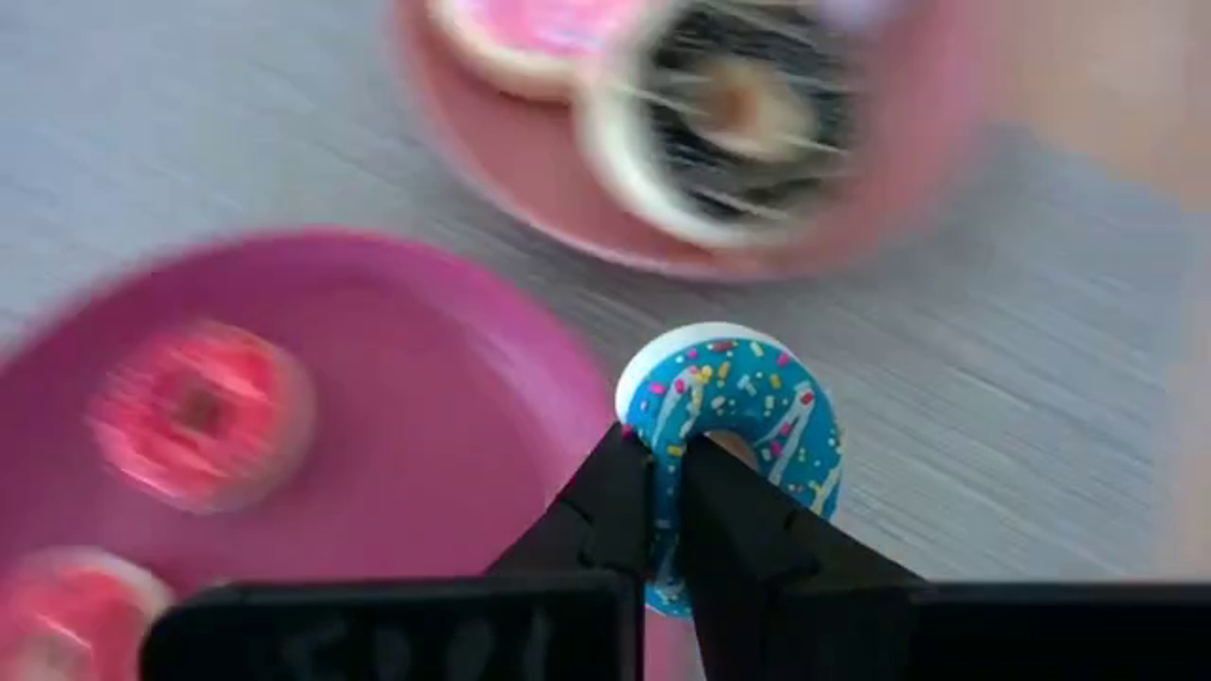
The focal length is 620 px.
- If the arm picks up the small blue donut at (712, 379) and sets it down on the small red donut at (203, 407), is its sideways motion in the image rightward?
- No
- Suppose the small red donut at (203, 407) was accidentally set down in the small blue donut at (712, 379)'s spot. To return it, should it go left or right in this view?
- Left
